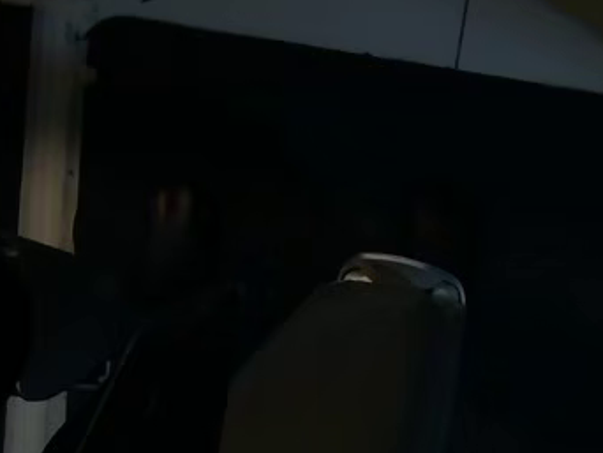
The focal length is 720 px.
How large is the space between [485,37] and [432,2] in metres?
0.06

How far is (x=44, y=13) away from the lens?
728 mm

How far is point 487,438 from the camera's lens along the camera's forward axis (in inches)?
25.89

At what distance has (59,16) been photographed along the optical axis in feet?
2.38

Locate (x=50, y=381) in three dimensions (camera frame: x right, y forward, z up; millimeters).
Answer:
(-144, 439, -90)

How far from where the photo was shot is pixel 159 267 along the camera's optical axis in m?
0.71

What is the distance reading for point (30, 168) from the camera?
743mm

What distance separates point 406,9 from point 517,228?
23.0cm

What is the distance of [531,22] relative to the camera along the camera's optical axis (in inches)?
24.74

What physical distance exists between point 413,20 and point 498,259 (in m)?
0.24

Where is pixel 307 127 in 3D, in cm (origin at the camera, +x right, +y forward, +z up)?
(0.7, 67.6, 9.4)

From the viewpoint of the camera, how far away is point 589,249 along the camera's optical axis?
0.63 meters

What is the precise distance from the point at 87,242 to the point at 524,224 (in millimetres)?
426

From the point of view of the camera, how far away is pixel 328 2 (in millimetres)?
667

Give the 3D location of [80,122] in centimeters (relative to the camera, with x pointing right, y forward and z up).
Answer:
(-21.4, 72.7, 10.3)

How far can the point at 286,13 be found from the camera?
676 mm

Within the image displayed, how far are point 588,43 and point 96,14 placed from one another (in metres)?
0.47

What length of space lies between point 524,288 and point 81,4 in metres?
0.51
